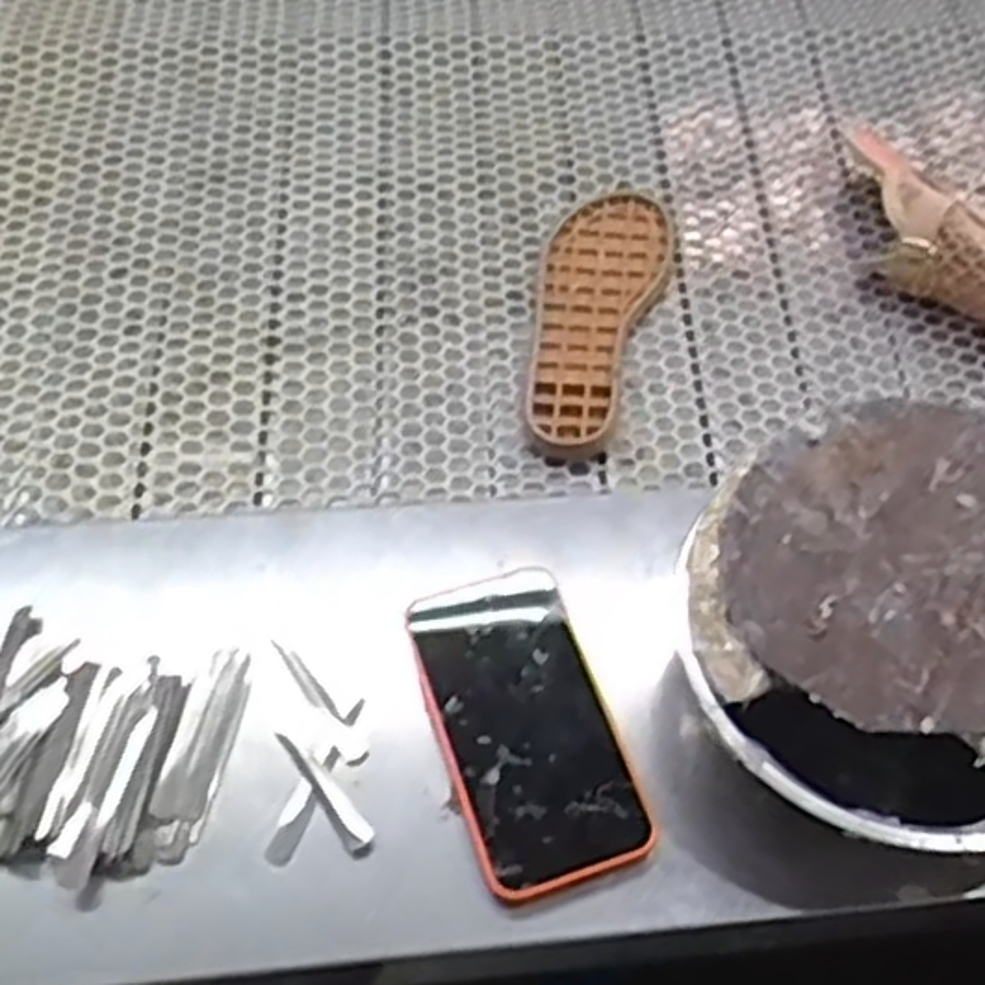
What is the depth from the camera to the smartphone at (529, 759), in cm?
54.5
